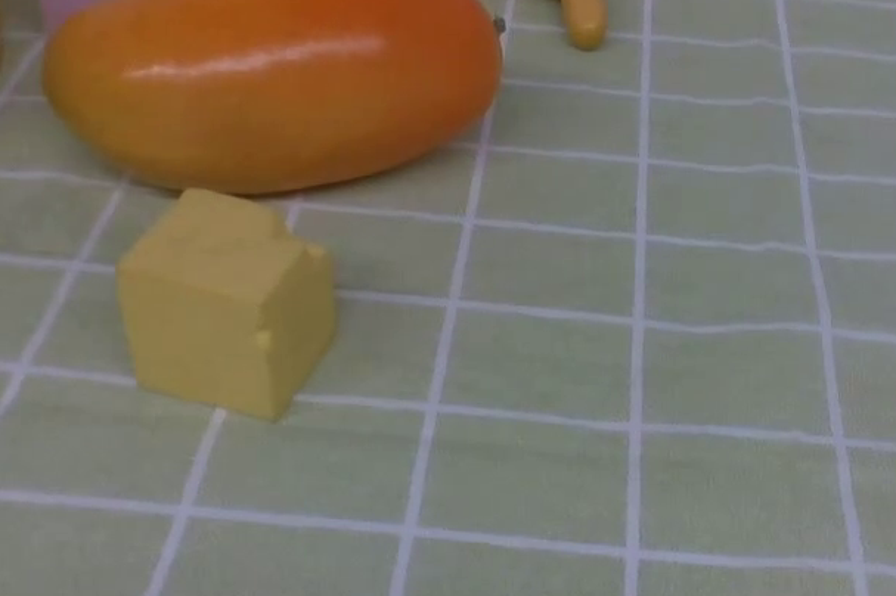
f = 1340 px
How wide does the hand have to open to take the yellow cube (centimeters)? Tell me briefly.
The span of the yellow cube from edge to edge is 5.3 cm.
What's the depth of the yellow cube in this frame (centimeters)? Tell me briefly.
The yellow cube lies at roughly 29.0 cm from the camera.
